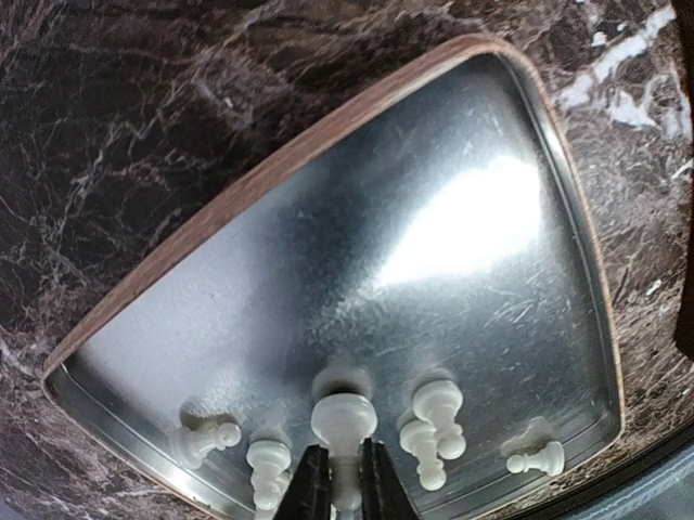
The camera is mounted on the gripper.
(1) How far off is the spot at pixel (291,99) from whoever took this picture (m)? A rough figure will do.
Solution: 0.08 metres from the camera.
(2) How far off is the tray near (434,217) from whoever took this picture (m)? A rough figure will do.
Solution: 0.09 metres from the camera.
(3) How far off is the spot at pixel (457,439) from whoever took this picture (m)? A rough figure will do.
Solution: 0.09 metres from the camera.
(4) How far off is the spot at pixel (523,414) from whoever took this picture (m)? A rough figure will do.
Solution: 0.12 metres from the camera.
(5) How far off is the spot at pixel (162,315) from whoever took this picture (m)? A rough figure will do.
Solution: 0.10 metres from the camera.
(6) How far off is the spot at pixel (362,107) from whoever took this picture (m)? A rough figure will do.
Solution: 0.06 metres from the camera.
